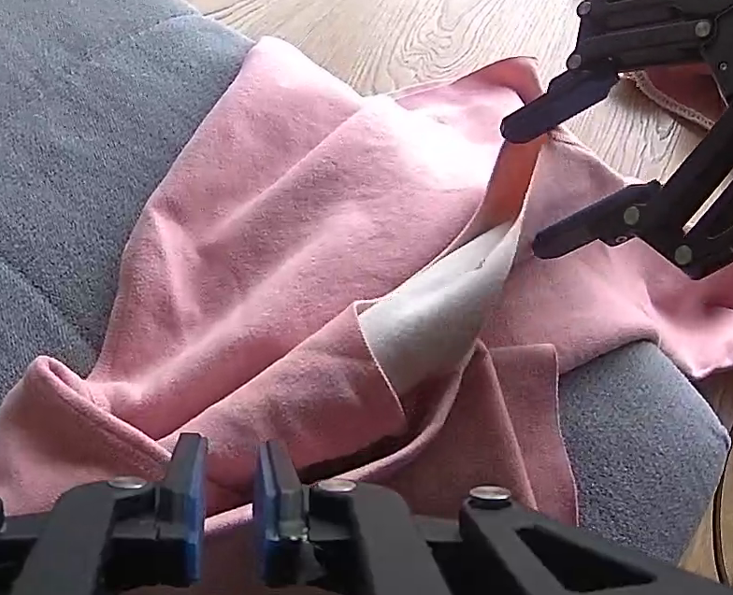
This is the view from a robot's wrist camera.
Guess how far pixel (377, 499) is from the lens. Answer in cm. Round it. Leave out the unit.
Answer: 10
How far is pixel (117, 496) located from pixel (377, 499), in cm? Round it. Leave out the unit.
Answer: 4
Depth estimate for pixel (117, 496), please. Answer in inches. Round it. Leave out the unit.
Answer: 4
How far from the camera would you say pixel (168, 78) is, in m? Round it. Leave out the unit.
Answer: 0.38
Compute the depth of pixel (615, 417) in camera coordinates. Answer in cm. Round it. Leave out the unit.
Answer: 31
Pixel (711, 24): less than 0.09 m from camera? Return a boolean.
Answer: false
